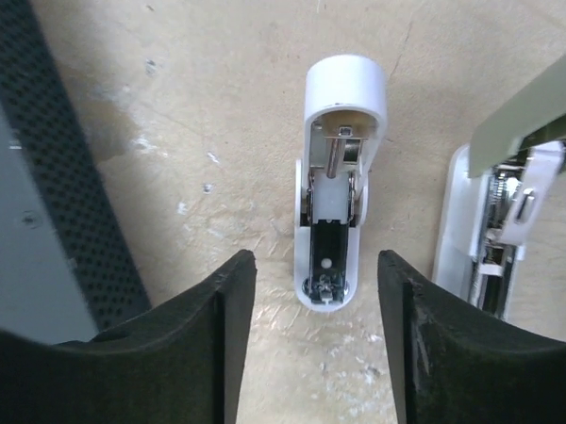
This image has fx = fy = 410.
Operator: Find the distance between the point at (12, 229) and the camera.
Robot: 138 millimetres
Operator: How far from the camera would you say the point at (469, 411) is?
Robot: 58 millimetres
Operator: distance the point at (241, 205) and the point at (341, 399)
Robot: 104 millimetres
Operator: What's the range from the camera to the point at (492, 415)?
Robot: 54 millimetres
